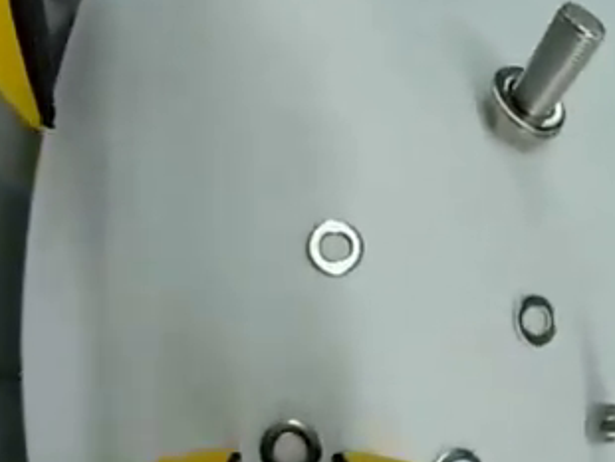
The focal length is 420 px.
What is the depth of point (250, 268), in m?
0.143
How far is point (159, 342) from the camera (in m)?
0.137
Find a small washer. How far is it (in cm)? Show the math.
Position in the image: (290, 429)
Opposite edges: (260, 459), (319, 439)
Apparent size = √((319 − 260)² + (459 − 439)²) = 62 px
True size ≈ 1.9 cm
Distance = focal length × true size / apparent size = 420 × 1.9 / 62 = 12.9 cm
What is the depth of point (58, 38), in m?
0.190
